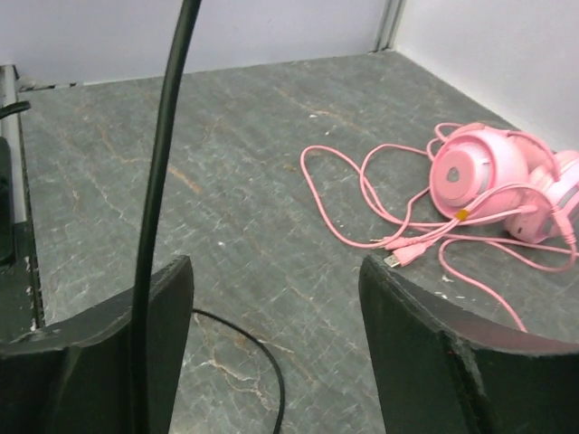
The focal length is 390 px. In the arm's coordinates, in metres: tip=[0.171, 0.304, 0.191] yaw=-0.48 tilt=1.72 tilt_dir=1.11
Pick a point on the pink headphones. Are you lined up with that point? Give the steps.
Pink headphones: pixel (488, 157)
Where the gripper would land if it went straight down: (245, 431)
Offset right in the picture ≈ 0.223 m
Offset up in the picture ≈ 0.230 m
Picture right, in the arm's axes = (cos(yaw), sin(yaw)) = (cos(-0.48), sin(-0.48)) = (0.887, -0.462)
Picture up, in the arm's axes = (-sin(yaw), cos(yaw)) = (0.462, 0.887)
Move = offset right × picture right + offset up × picture up = 0.223 × (0.887, -0.462) + 0.230 × (0.462, 0.887) = (0.304, 0.101) m
New position = tip + move = (0.171, 0.304) + (0.304, 0.101) = (0.475, 0.405) m
Distance to move = √(0.304² + 0.101²) = 0.320 m
Lined up (within 0.02 m)? 0.320 ≥ 0.02, so no
